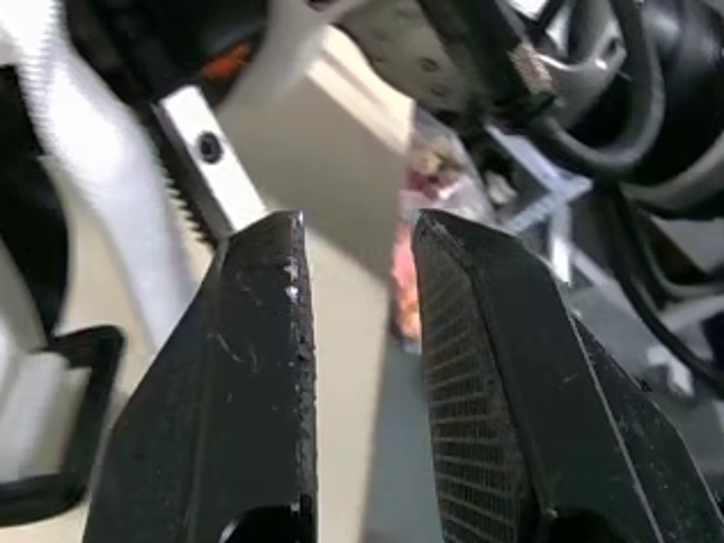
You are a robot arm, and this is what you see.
hey which is further back, the spot at pixel [388, 227] or the spot at pixel [19, 363] The spot at pixel [388, 227]
Please estimate how far the spot at pixel [19, 363] lies from the spot at pixel [388, 227]. 20.2 cm
Say the depth of the spot at pixel [679, 447]. 6.8 cm
What's the distance from my viewpoint to the spot at pixel [514, 24]? 14.2 cm
Has the spot at pixel [445, 257] got more than 20 cm of space between it and the camera? (Y/N) N
